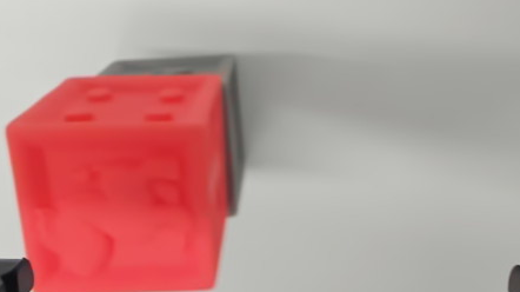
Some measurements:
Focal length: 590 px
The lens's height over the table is 26.2 cm.
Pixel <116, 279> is 10.4 cm above the table.
